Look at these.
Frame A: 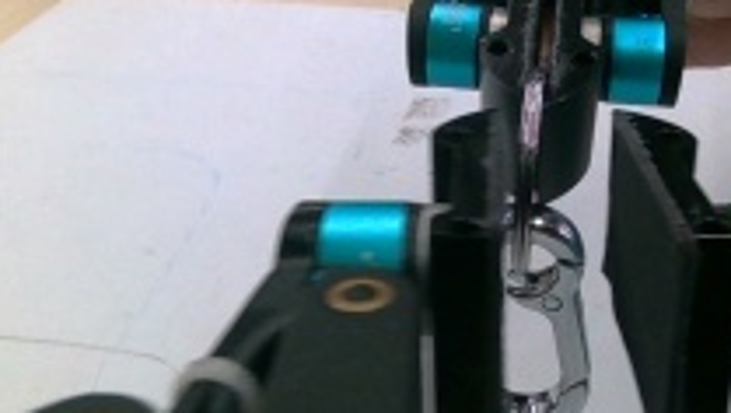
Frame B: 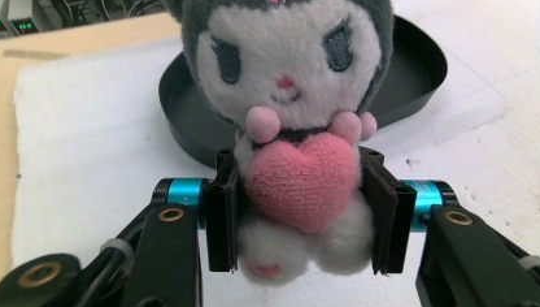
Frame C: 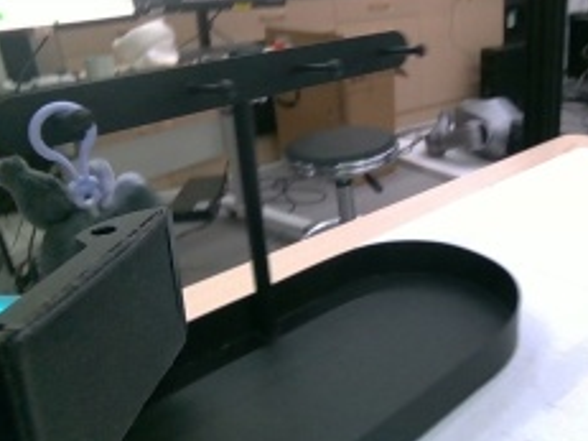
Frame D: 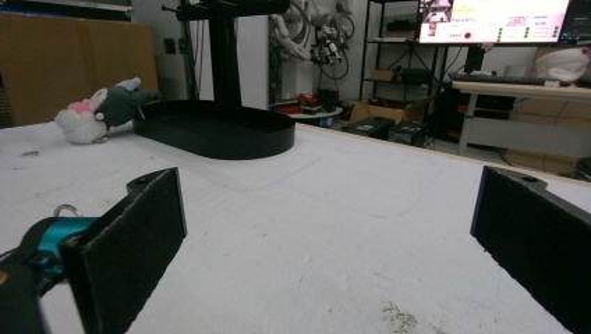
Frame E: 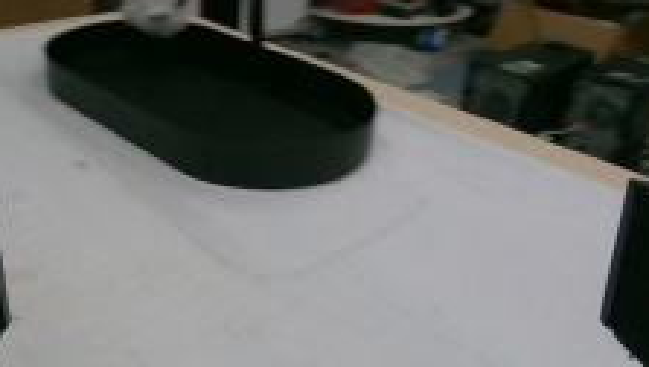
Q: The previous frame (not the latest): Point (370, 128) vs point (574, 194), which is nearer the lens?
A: Point (574, 194)
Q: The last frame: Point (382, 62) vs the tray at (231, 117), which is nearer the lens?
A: The tray at (231, 117)
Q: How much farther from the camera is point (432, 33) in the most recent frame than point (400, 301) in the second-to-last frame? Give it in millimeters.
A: 2833 mm
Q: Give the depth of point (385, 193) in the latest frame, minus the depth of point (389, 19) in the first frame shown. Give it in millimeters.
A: -154 mm
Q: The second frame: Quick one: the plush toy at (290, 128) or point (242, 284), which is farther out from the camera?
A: Point (242, 284)
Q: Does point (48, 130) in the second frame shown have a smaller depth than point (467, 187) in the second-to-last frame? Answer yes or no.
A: Yes
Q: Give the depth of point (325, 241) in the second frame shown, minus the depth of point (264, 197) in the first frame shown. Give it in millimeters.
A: -314 mm
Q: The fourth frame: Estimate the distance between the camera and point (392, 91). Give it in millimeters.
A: 3237 mm
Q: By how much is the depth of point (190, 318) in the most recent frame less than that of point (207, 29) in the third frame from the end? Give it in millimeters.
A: 1741 mm
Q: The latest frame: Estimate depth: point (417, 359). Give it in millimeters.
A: 266 mm
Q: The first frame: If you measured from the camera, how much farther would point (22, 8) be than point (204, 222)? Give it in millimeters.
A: 245 mm
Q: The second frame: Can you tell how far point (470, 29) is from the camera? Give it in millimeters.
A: 388 mm
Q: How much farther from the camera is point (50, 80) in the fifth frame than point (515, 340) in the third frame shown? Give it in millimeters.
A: 127 mm
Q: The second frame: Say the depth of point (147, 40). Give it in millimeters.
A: 343 mm
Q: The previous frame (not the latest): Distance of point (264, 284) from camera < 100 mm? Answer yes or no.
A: No
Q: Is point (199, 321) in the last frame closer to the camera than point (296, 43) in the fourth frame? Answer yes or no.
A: Yes
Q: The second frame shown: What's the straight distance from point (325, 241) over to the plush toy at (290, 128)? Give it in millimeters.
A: 33 mm
